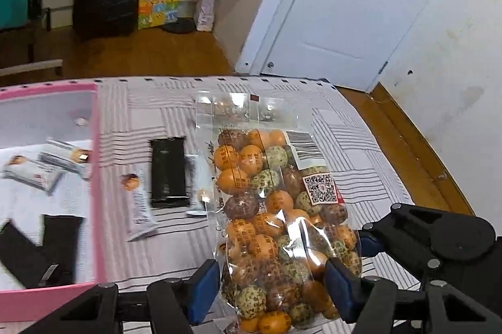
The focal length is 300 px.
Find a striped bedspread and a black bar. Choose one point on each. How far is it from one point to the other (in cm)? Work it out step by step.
Striped bedspread: at (154, 108), depth ≈ 50.5 cm
Black bar: at (169, 171), depth ≈ 42.2 cm
Gap across the image ≈ 13.8 cm
Depth gap = 50.5 - 42.2 = 8.3 cm
Distance = √(gap across the image² + depth gap²) = √(13.8² + 8.3²) = 16.1 cm
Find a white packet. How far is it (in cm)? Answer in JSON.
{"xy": [139, 205], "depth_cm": 36.0}
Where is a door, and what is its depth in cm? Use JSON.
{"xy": [348, 11], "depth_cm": 134.2}
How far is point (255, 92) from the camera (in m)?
0.643
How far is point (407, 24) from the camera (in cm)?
151.3
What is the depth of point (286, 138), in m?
0.195
